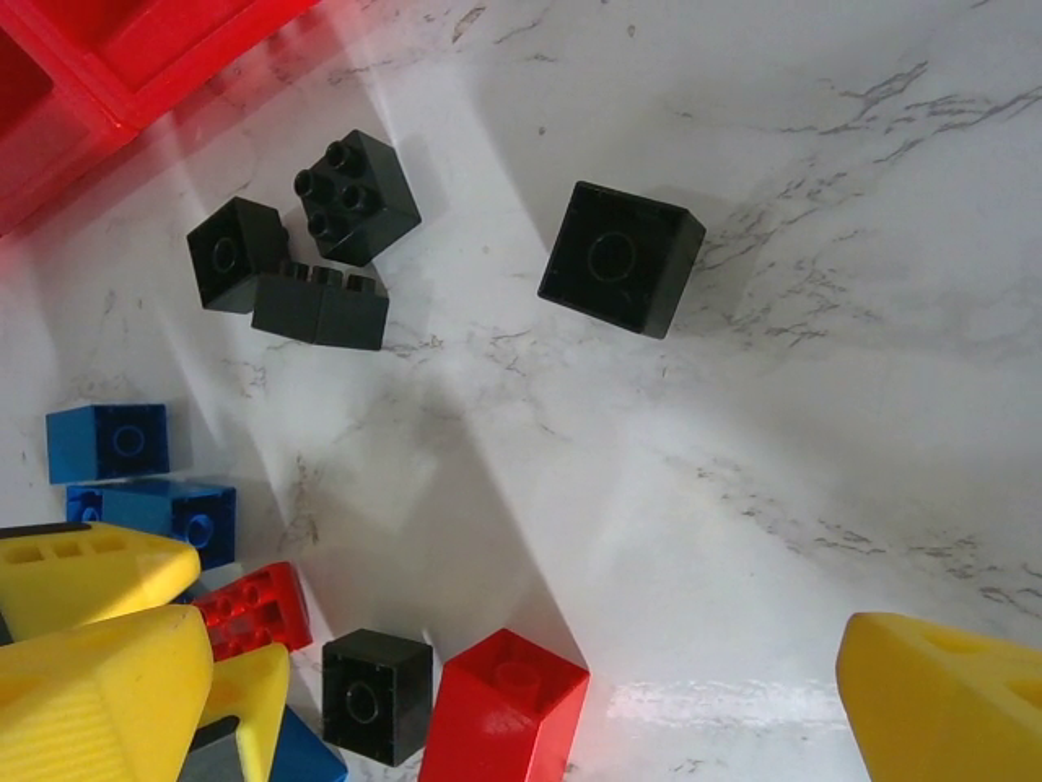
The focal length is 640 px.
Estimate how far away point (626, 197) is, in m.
0.159
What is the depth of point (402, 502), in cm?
22.2
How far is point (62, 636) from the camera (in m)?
0.080
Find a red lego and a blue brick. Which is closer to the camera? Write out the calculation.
Red lego: at (508, 707), depth ≈ 16.4 cm
Blue brick: at (95, 440), depth ≈ 26.3 cm
Comparison: 16.4 < 26.3
Answer: red lego
